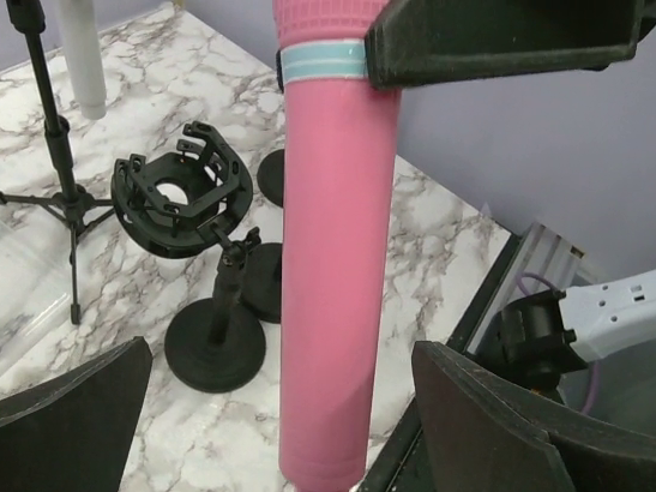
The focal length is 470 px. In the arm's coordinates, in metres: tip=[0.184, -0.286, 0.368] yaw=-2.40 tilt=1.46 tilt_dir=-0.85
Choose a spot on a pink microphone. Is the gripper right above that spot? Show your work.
Pink microphone: pixel (342, 123)
Where the gripper would land: (284, 353)
Error right in the image ~ 0.003 m
Error up in the image ~ 0.039 m
Image right, in the arm's axes = (cos(yaw), sin(yaw)) = (cos(-2.40), sin(-2.40)) = (-0.737, -0.675)
Image up, in the arm's axes = (-sin(yaw), cos(yaw)) = (0.675, -0.737)
Move = error right * image right + error up * image up = 0.003 * (-0.737, -0.675) + 0.039 * (0.675, -0.737) = (0.024, -0.031) m
Goal = tip + move = (0.184, -0.286) + (0.024, -0.031) = (0.208, -0.317) m
Length of the move = sqrt(0.024**2 + (-0.031)**2) = 0.039 m
Lined up (within 0.02 m)? 0.039 >= 0.02, so no
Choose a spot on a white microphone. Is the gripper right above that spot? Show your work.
White microphone: pixel (78, 39)
Where the gripper would land: (284, 353)
Error right in the image ~ -0.169 m
Error up in the image ~ 0.353 m
Image right, in the arm's axes = (cos(yaw), sin(yaw)) = (cos(-2.40), sin(-2.40)) = (-0.737, -0.675)
Image up, in the arm's axes = (-sin(yaw), cos(yaw)) = (0.675, -0.737)
Move = error right * image right + error up * image up = -0.169 * (-0.737, -0.675) + 0.353 * (0.675, -0.737) = (0.363, -0.146) m
Goal = tip + move = (0.184, -0.286) + (0.363, -0.146) = (0.547, -0.432) m
Length of the move = sqrt(0.363**2 + (-0.146)**2) = 0.391 m
Lined up (within 0.02 m)? 0.391 >= 0.02, so no
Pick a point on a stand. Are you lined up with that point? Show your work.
Stand: pixel (73, 201)
Where the gripper would land: (284, 353)
Error right in the image ~ -0.175 m
Error up in the image ~ 0.284 m
Image right, in the arm's axes = (cos(yaw), sin(yaw)) = (cos(-2.40), sin(-2.40)) = (-0.737, -0.675)
Image up, in the arm's axes = (-sin(yaw), cos(yaw)) = (0.675, -0.737)
Move = error right * image right + error up * image up = -0.175 * (-0.737, -0.675) + 0.284 * (0.675, -0.737) = (0.321, -0.091) m
Goal = tip + move = (0.184, -0.286) + (0.321, -0.091) = (0.505, -0.377) m
Length of the move = sqrt(0.321**2 + (-0.091)**2) = 0.334 m
Lined up (within 0.02 m)? 0.334 >= 0.02, so no
